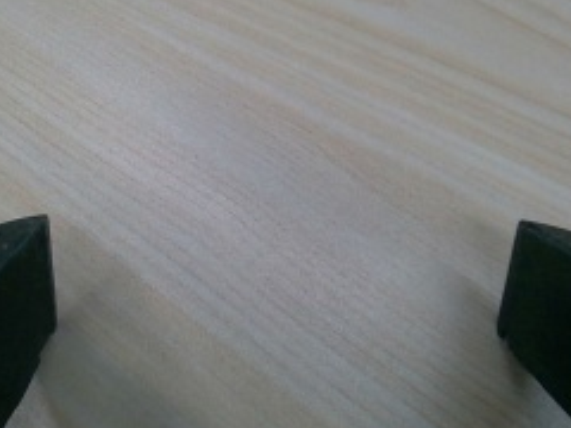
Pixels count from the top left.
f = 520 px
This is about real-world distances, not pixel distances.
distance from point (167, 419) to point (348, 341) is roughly 0.04 m
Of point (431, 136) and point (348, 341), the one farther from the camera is point (431, 136).
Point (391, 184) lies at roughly 0.12 m from the camera.
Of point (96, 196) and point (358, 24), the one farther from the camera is point (358, 24).
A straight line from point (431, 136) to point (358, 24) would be 0.04 m long.
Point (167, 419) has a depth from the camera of 0.09 m.
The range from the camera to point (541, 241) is 0.08 m.
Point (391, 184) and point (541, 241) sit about 0.04 m from each other.
